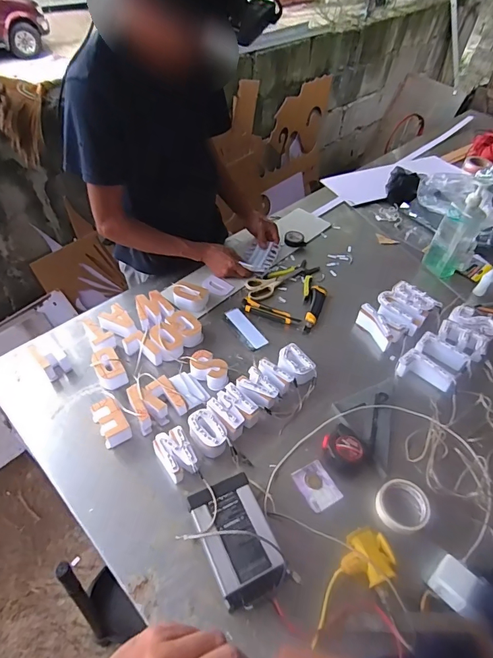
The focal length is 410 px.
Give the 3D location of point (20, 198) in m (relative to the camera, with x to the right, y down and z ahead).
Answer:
(-0.812, -0.469, 1.484)

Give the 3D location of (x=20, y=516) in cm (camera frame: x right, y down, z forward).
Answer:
(-81.4, 67.6, 149.1)

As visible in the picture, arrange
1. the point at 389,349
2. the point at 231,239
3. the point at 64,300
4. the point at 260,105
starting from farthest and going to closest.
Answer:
the point at 260,105 > the point at 64,300 > the point at 231,239 > the point at 389,349

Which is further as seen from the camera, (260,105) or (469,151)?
(260,105)

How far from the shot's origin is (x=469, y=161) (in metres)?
1.781

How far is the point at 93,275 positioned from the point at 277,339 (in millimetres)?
1141

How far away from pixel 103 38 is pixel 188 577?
100.2 centimetres

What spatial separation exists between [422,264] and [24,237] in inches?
56.56

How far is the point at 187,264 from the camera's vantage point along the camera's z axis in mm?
1162

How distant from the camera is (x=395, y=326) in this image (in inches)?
40.67

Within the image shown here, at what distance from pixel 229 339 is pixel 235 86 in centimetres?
147.8

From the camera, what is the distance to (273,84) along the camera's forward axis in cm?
214.2

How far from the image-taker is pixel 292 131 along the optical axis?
8.042 feet

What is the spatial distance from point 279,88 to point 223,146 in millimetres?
470

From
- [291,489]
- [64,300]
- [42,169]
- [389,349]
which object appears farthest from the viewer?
[64,300]

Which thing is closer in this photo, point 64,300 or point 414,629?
point 414,629

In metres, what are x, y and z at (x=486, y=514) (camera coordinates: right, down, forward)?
(0.443, 0.342, 0.763)

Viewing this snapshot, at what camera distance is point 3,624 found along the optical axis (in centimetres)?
130.6

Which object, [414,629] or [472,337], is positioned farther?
[472,337]

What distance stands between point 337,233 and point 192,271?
52.6 centimetres

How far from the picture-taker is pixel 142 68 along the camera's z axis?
0.872 meters

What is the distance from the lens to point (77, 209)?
5.428ft

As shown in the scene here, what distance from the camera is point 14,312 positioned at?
1686 millimetres
